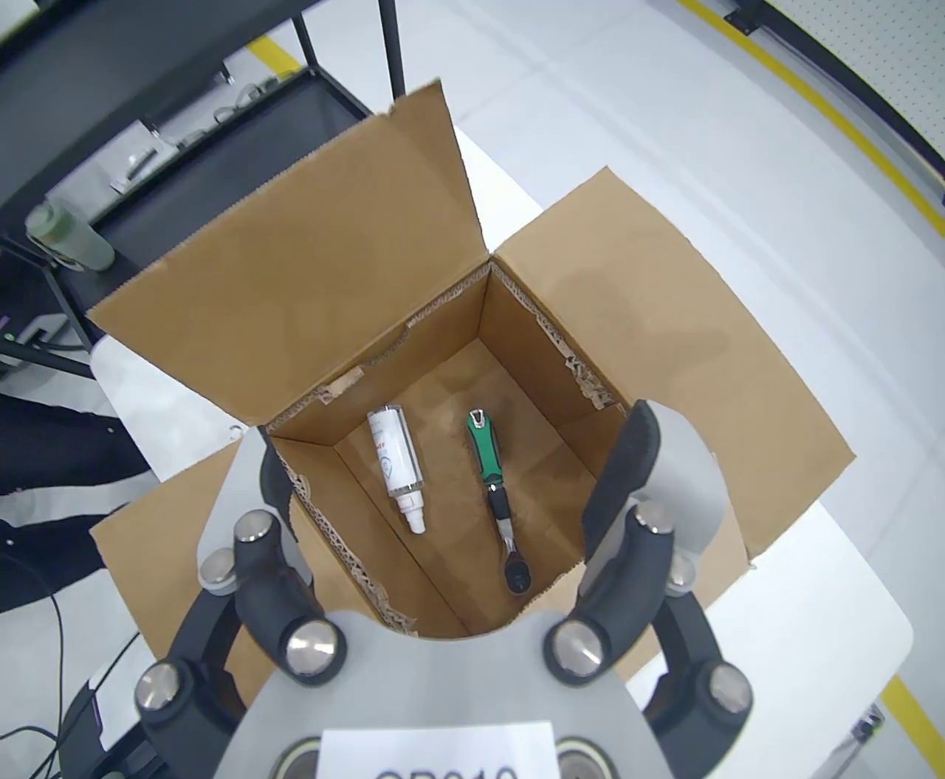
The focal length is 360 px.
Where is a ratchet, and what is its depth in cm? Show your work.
Location: (497, 495)
Edge pixels: (475, 408), (522, 593)
Size in the image = sqrt((522 - 475)^2 + (593 - 408)^2) = 191 px
Physical size: about 19.4 cm
Depth = focal length * physical size / size in the image = 360 * 19.4 / 191 = 36.6 cm
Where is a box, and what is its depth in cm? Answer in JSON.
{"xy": [354, 243], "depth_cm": 22.5}
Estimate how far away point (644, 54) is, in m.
1.42
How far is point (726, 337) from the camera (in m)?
0.27
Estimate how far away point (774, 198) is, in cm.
128.8
